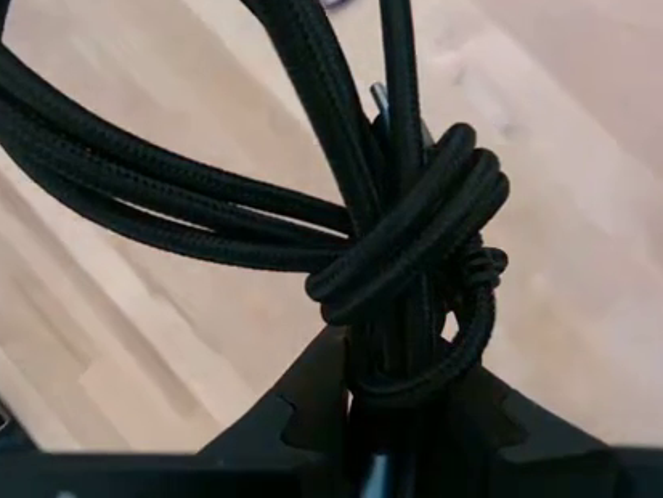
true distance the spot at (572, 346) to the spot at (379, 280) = 0.33 meters
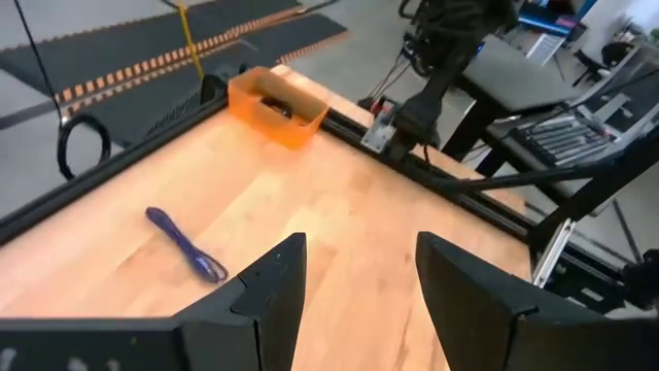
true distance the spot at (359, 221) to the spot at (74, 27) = 2.44 meters
